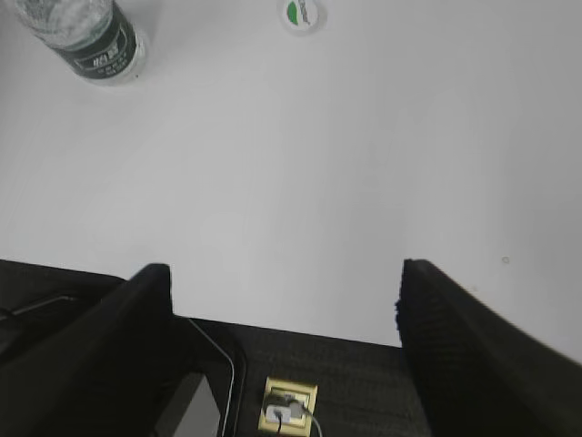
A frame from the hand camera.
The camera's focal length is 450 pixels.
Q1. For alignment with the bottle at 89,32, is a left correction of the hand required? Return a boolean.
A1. True

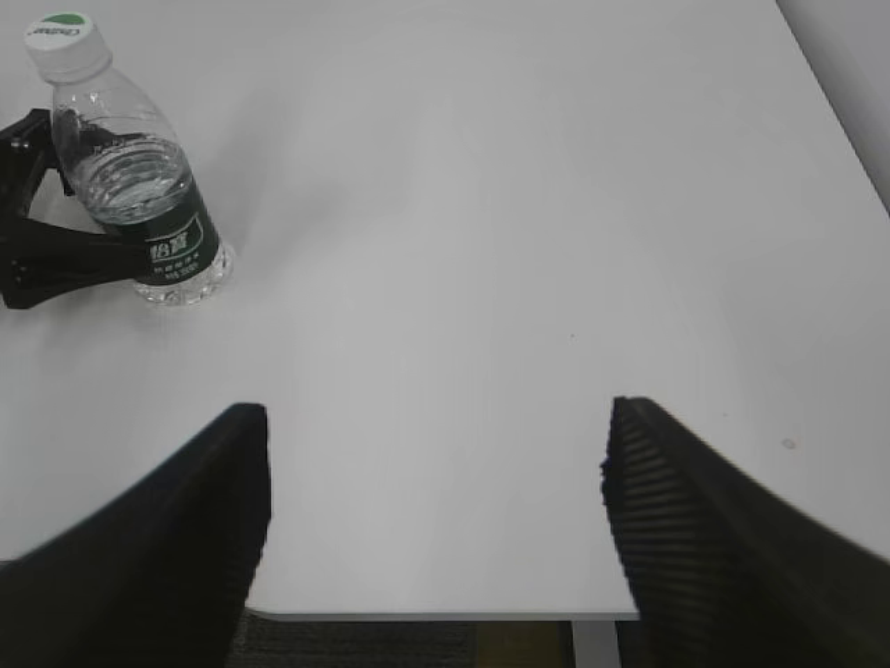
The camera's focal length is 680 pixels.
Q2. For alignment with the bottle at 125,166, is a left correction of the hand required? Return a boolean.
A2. True

